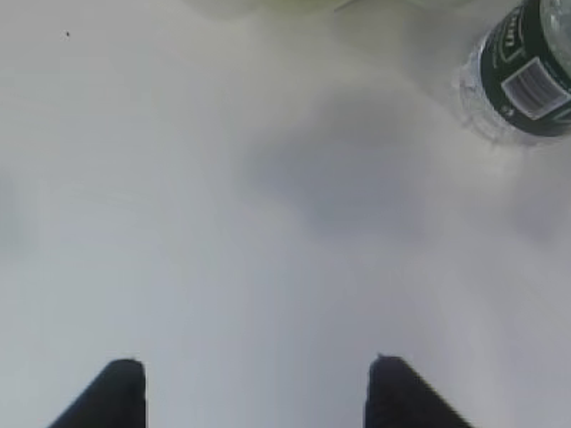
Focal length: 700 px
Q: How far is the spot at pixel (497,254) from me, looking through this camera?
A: 0.338m or so.
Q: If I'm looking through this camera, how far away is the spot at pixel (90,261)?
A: Approximately 0.310m.
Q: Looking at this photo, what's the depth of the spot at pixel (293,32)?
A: It's roughly 0.344m from the lens.
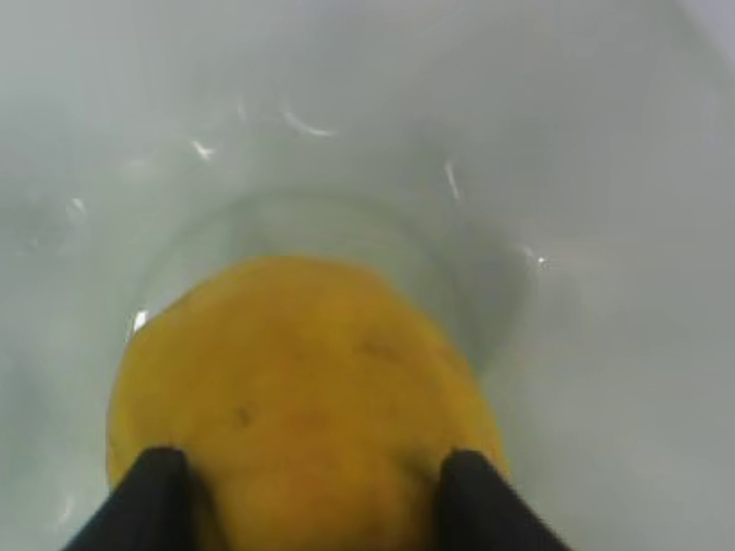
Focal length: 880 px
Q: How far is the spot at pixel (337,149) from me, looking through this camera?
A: 0.219m or so.
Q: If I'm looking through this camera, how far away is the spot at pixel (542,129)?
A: Approximately 0.227m.
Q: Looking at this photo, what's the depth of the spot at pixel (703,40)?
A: It's roughly 0.240m from the lens.
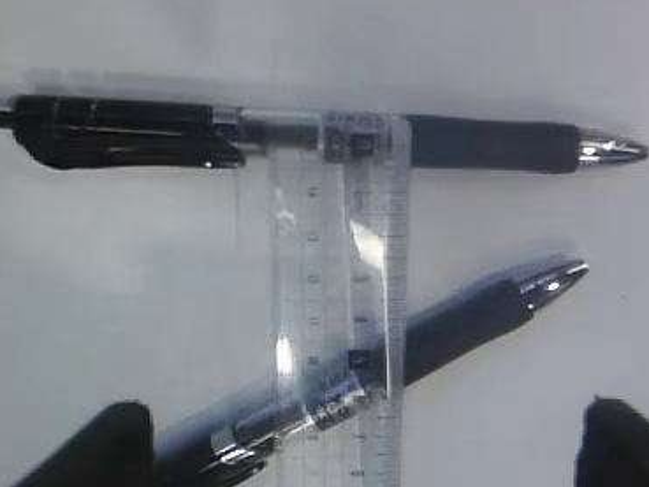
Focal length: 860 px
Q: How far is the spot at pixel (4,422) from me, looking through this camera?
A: 0.215m or so.
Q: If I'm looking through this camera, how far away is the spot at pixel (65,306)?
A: Approximately 0.208m.
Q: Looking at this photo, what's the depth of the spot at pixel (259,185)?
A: It's roughly 0.200m from the lens.
